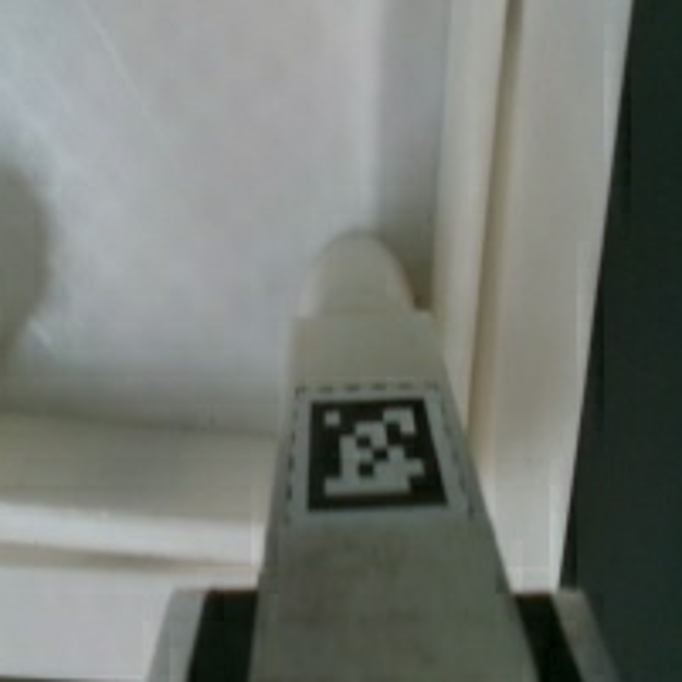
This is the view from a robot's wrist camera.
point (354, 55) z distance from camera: 132 mm.
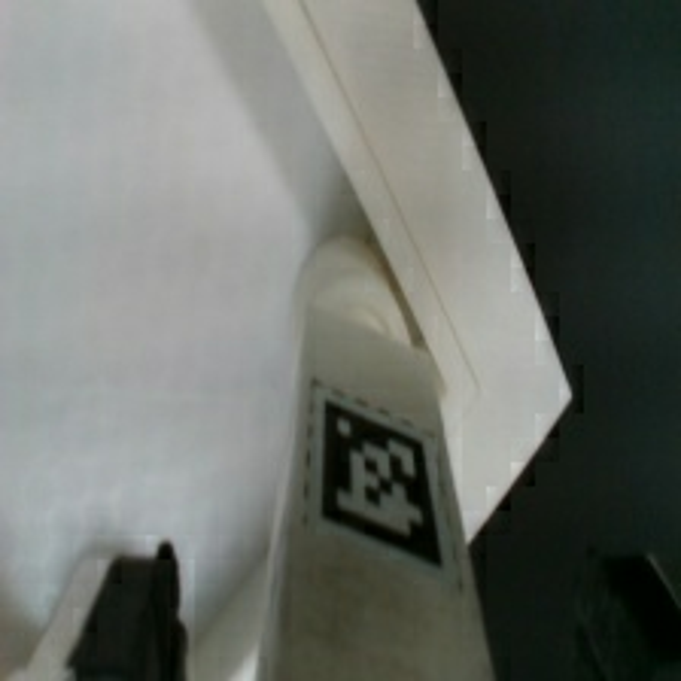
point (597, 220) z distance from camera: 162 mm.
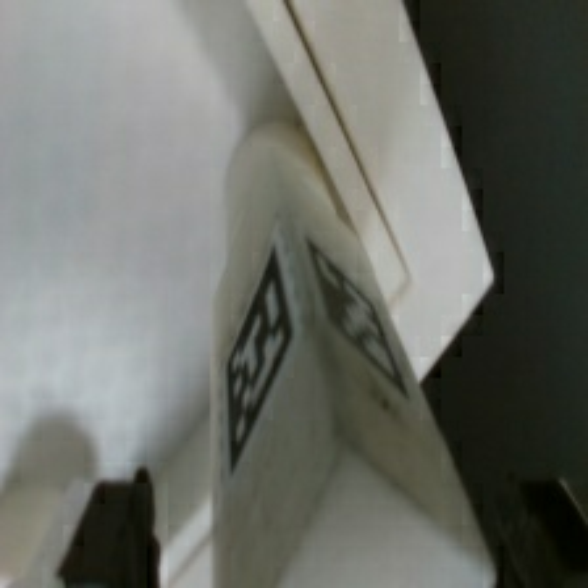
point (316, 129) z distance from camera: 106 mm.
